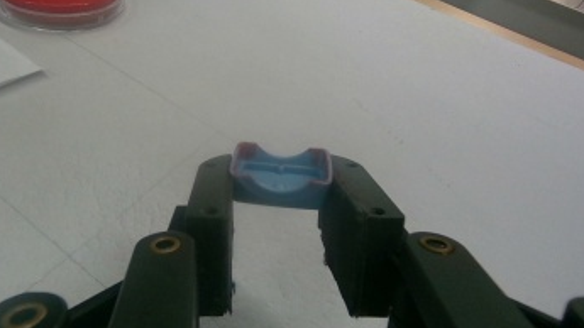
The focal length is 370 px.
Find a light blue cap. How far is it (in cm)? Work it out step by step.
Pixel: (280, 173)
Edge pixels: (230, 171), (330, 180)
Size in the image = √((330 − 230)² + (180 − 171)²) = 100 px
True size ≈ 2.2 cm
Distance from the camera = focal length × true size ÷ size in the image = 370 × 2.2 ÷ 100 = 8.1 cm
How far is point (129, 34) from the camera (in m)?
0.23
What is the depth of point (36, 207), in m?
0.14
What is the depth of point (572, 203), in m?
0.21
